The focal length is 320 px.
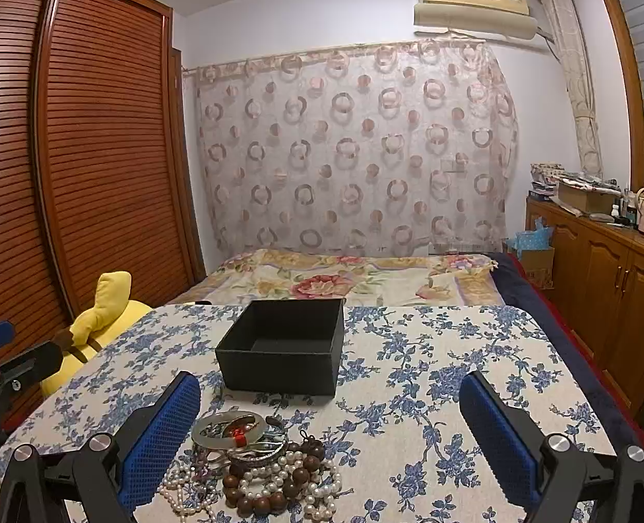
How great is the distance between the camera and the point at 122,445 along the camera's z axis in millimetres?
64

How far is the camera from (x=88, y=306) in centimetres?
83.5

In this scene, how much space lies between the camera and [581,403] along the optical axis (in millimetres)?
230

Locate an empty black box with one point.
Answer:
(286, 347)

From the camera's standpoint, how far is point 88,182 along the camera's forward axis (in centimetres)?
84.7

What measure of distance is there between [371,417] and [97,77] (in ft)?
4.271

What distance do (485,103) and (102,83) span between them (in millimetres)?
2185

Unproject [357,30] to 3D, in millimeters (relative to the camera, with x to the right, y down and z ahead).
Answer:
(235, -1656, 1819)

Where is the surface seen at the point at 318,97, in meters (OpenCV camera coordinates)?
(-0.033, -1.152, 2.023)

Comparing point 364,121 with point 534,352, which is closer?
point 534,352

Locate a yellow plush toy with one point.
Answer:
[100,325]

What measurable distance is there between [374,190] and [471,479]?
209.4cm

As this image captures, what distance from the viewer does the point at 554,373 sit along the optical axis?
0.288 metres

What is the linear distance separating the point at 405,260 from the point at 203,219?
163.9 cm

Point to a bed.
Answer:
(357,273)

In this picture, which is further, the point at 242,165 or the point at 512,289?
the point at 242,165

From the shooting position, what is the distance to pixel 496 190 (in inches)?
76.80

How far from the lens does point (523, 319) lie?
413 millimetres

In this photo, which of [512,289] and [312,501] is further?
[512,289]

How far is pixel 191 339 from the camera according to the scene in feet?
1.496
